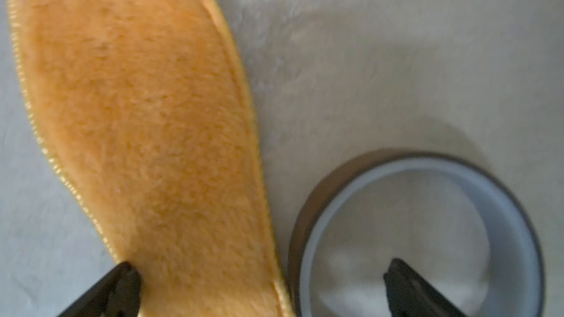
If the image is revealed gradually from the bottom up, which of the fuzzy orange insole @ (x=137, y=94) or the tape roll @ (x=509, y=314) appears first?
the tape roll
Sorting detections by x descending, would the fuzzy orange insole @ (x=137, y=94) come before or after an object sitting exactly at the image centre?
after
If a tracker's offset is estimated x minus true x (rightward positive), and it put the estimate on the tape roll @ (x=509, y=314) when the truth was the fuzzy orange insole @ (x=137, y=94), is the offset positive or negative?
positive
